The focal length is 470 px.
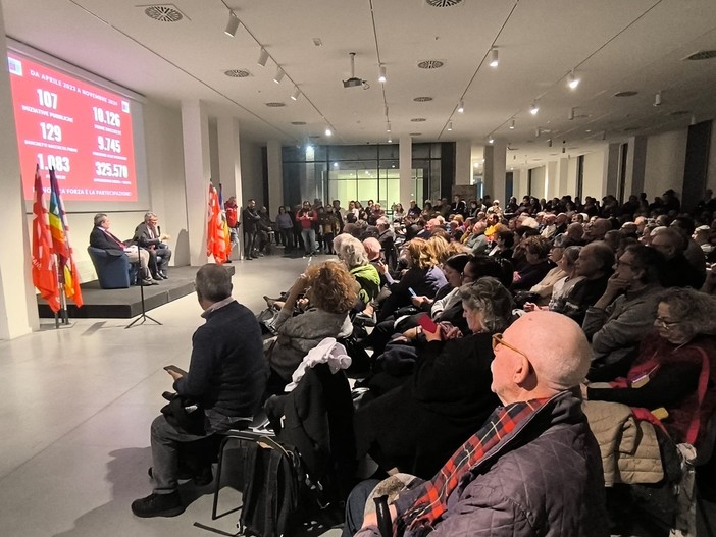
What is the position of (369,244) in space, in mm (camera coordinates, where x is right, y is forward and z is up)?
(125, 5000, 260)

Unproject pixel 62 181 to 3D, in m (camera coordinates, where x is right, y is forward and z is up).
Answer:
(-4.23, 6.73, 1.24)

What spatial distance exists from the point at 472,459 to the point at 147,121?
991 centimetres

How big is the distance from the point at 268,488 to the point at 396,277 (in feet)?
15.9

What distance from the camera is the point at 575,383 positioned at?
98 cm

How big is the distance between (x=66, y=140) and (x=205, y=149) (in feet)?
10.2

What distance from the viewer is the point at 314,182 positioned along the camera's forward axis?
1773 cm

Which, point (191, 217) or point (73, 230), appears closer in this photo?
point (73, 230)

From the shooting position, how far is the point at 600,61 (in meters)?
7.05

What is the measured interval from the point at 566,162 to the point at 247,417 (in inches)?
1002

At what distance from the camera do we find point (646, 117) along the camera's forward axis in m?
12.4

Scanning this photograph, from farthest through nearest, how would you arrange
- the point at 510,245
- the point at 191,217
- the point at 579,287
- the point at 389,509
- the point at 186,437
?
the point at 191,217, the point at 510,245, the point at 579,287, the point at 186,437, the point at 389,509

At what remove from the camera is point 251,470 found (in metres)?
1.97

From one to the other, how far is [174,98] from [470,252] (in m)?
6.74

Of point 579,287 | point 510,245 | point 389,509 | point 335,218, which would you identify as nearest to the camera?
point 389,509

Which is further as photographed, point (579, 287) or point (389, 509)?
point (579, 287)

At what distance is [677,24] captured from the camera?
220 inches

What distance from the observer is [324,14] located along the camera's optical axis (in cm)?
511

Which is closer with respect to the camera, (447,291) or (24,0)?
(447,291)

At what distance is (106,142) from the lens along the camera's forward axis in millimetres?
7875

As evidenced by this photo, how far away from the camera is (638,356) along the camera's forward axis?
233 centimetres

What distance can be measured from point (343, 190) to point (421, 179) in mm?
3005

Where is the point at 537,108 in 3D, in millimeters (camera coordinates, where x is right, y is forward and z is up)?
(3934, 10336, 3519)
